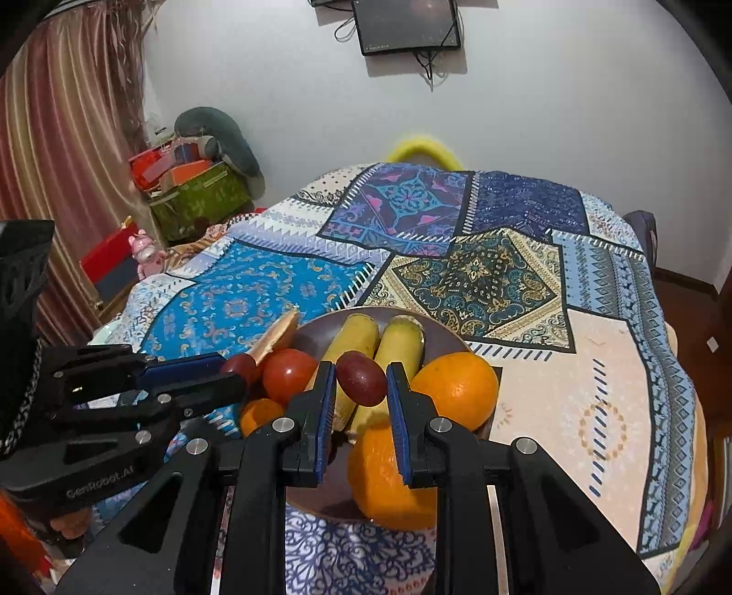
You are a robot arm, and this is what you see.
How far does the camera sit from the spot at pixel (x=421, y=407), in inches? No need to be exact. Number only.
4
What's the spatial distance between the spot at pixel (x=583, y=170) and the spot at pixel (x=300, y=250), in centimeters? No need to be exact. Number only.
123
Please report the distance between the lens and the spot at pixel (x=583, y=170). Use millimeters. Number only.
818
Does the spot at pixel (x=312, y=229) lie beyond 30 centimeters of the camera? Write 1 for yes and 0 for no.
1
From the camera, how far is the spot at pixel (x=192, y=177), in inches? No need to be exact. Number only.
45
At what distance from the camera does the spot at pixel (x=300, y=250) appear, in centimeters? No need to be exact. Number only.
41
